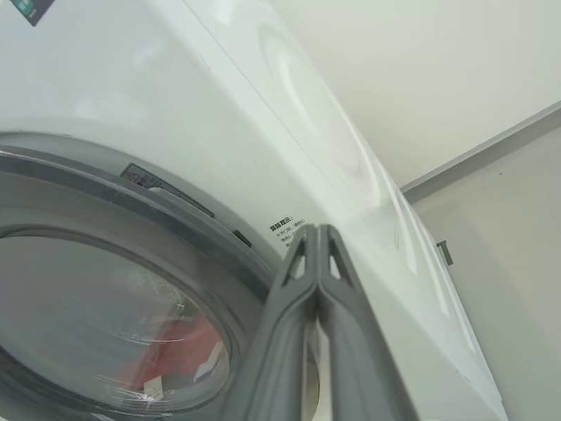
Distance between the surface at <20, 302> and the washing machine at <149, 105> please Somewhere around 12.5 inches.
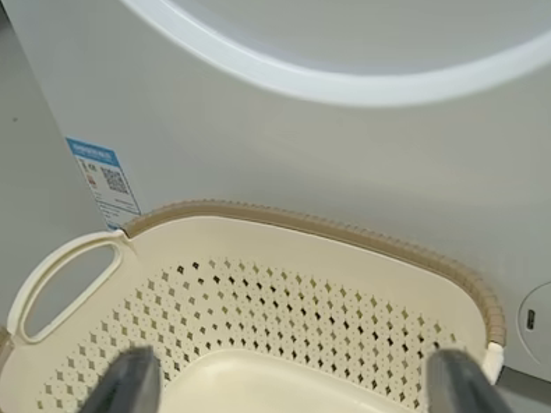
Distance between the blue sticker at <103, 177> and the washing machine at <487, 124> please Somewhere around 13.6 inches.
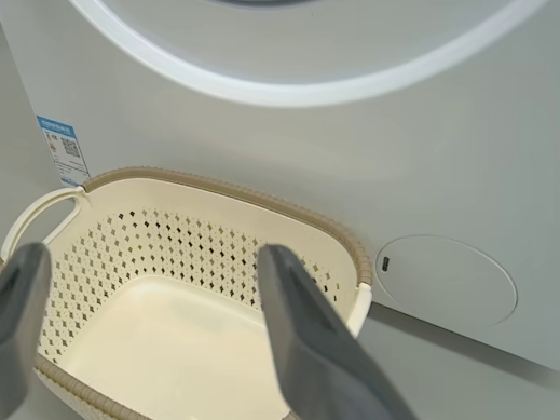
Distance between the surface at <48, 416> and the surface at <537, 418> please Somewhere around 14.9 inches.
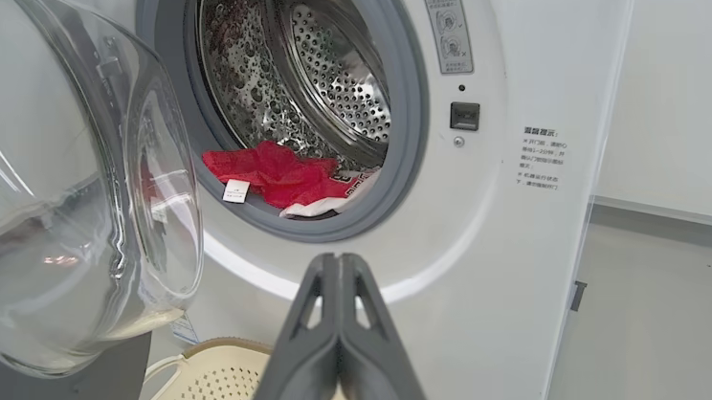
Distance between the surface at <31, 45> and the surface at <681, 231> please Somewhere around 39.1 inches.
